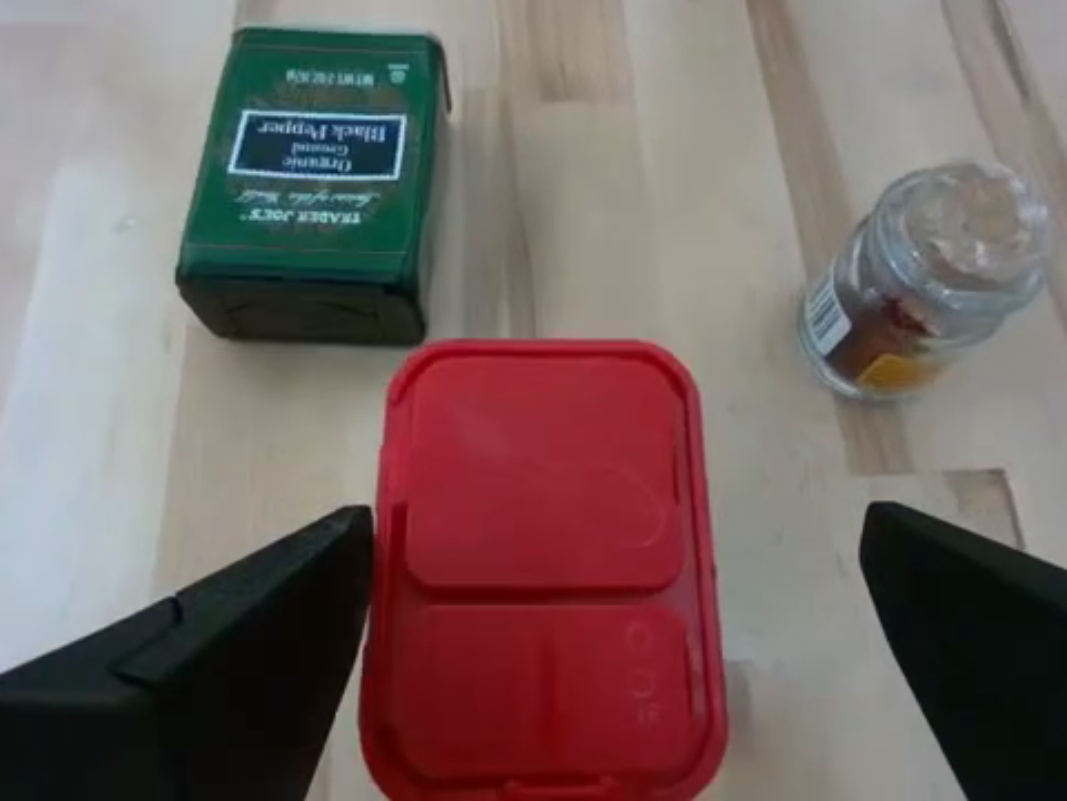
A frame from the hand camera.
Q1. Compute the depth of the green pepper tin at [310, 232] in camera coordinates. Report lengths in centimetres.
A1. It's 17.2 centimetres away.

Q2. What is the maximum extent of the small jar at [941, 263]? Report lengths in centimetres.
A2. About 6.5 centimetres, I think.

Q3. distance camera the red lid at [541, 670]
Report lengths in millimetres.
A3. I'd estimate 95 millimetres.

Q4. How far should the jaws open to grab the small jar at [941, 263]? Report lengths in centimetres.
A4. Looks like 3.7 centimetres.

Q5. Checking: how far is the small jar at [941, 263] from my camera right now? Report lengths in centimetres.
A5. The camera is 15.0 centimetres from the small jar at [941, 263].

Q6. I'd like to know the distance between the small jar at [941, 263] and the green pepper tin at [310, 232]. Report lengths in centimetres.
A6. It's about 14.2 centimetres.

